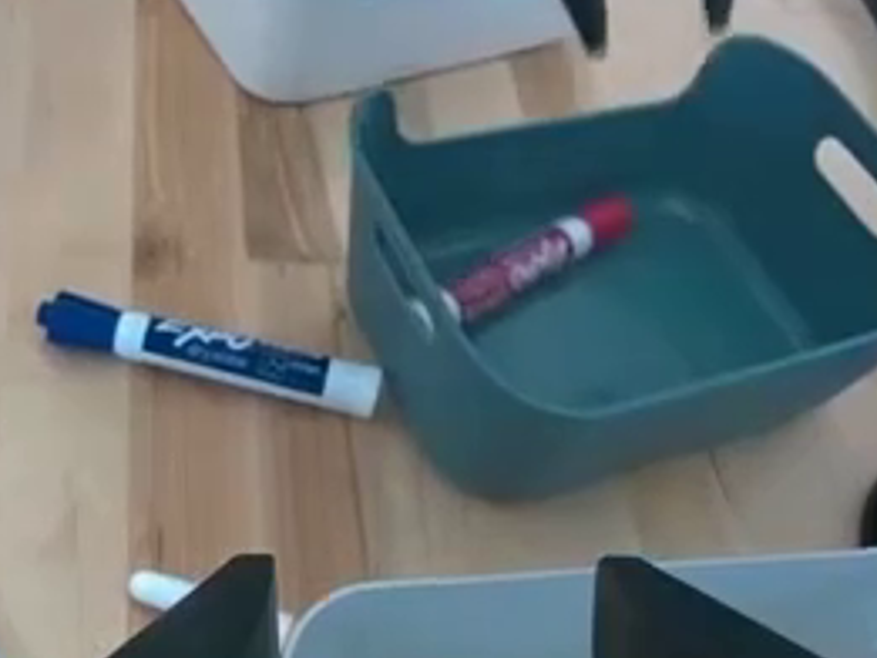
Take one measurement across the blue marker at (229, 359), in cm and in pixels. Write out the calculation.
Physical size ≈ 11.9 cm
Edges: (37, 312), (376, 395)
Size in pixels = sqrt((376 - 37)^2 + (395 - 312)^2) = 349 px
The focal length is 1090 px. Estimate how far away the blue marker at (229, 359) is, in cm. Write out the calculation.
Distance = focal length * physical size / size in pixels = 1090 * 11.9 / 349 = 37.2 cm
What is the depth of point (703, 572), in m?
0.287
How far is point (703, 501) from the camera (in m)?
0.393
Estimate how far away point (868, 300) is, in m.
0.410
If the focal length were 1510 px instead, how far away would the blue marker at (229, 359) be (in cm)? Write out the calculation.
Distance = focal length * physical size / size in pixels = 1510 * 11.9 / 349 = 51.5 cm
